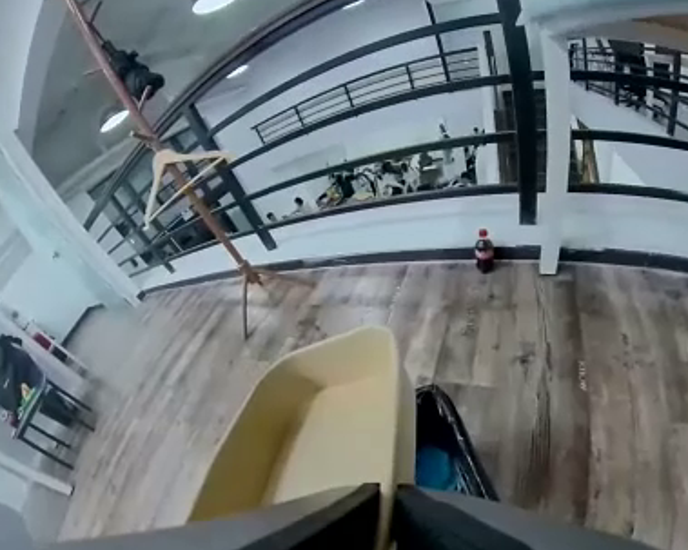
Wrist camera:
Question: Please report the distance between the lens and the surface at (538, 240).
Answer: 81.6 centimetres

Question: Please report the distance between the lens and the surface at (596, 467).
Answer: 31.6 centimetres

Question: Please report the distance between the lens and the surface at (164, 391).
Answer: 116.1 centimetres

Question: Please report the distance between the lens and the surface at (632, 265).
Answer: 64.0 centimetres

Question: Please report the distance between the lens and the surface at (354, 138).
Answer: 669.4 centimetres

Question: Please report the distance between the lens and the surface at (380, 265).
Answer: 115.9 centimetres

